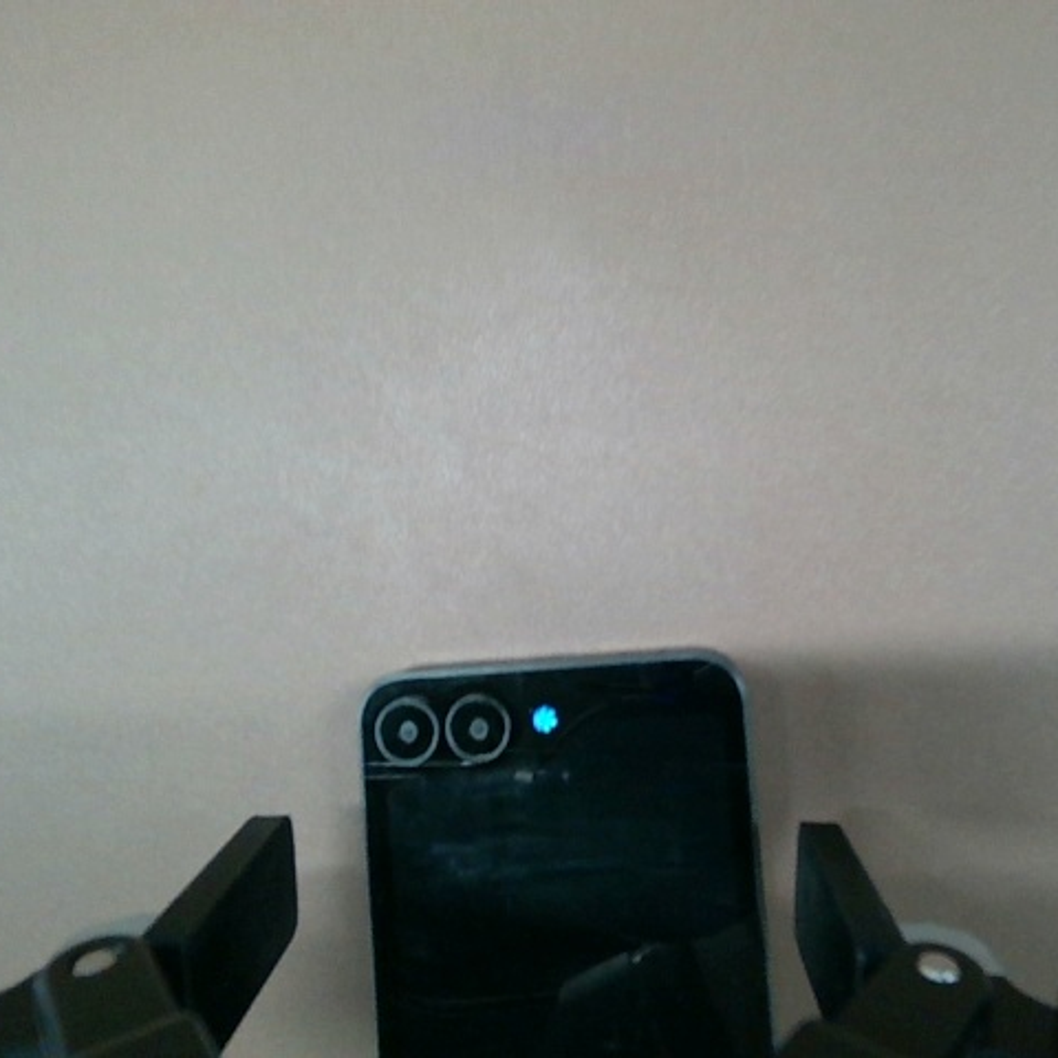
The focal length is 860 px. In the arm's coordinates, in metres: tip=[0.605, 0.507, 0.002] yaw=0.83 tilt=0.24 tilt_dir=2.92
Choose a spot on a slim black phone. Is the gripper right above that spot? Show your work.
Slim black phone: at (563, 825)
Going straight down, the gripper lands at: (552, 843)
Gap right in the picture ≈ 0.002 m
Gap up in the picture ≈ 0.003 m
Picture right, in the arm's axes = (cos(yaw), sin(yaw)) = (cos(0.83), sin(0.83)) = (0.675, 0.738)
Picture up, in the arm's axes = (-sin(yaw), cos(yaw)) = (-0.738, 0.675)
Move = gap right * picture right + gap up * picture up = 0.002 * (0.675, 0.738) + 0.003 * (-0.738, 0.675) = (-0.001, 0.004) m
Target = tip + move = (0.605, 0.507) + (-0.001, 0.004) = (0.604, 0.511) m
Length of the move = sqrt((-0.001)^2 + 0.004^2) = 0.004 m
Lined up (within 0.02 m)? 0.004 < 0.02, so yes
